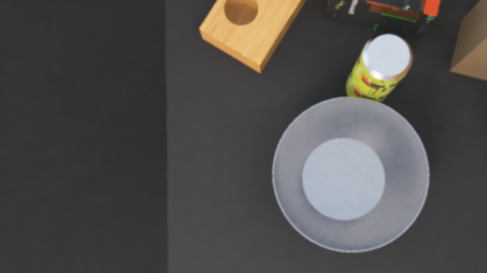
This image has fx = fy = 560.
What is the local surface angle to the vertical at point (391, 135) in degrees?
34 degrees
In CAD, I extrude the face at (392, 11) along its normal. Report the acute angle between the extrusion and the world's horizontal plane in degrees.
1 degree
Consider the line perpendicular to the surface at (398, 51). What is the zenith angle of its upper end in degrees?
0 degrees
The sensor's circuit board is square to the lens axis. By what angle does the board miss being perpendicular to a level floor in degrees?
80 degrees
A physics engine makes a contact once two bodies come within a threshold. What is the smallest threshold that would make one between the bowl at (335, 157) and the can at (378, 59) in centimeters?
0.5 centimetres
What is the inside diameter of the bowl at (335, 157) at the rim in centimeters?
17.9 centimetres
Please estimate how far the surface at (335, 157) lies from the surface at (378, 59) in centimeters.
16.0 centimetres
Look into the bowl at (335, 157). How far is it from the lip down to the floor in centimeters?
6.1 centimetres
